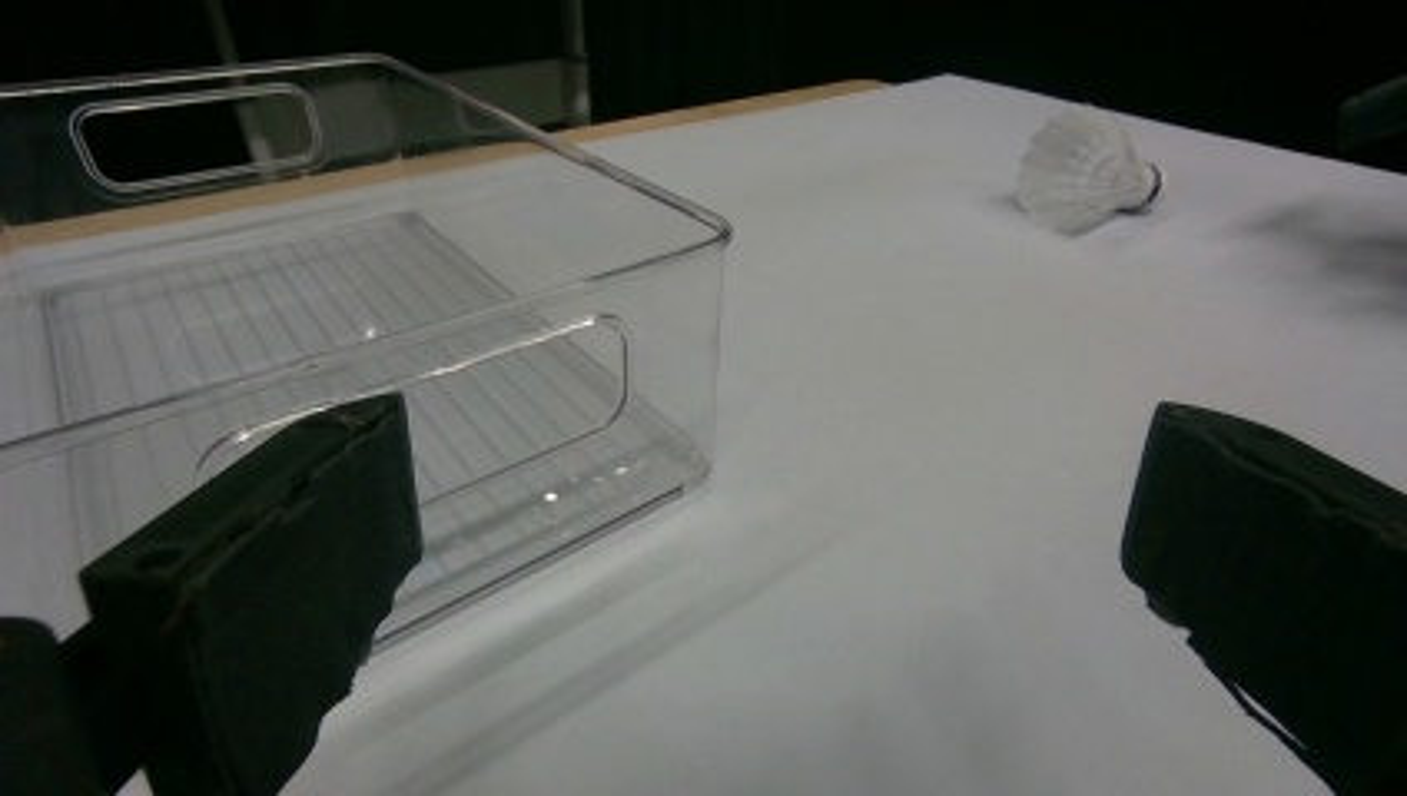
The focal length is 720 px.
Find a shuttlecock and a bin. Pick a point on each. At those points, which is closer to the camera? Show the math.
Shuttlecock: pixel (1083, 170), depth: about 38.7 cm
Bin: pixel (333, 316), depth: about 28.6 cm
Compare the depths: 28.6 < 38.7
Answer: bin
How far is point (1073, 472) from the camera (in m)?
0.226
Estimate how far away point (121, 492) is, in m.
0.113
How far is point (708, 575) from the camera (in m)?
0.189
